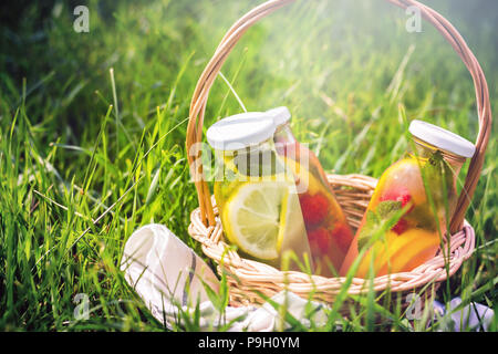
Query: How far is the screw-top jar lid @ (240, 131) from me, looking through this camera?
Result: 55.4 centimetres
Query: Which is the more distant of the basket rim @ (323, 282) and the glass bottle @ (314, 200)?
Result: the glass bottle
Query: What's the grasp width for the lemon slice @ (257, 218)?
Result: 6.2 centimetres
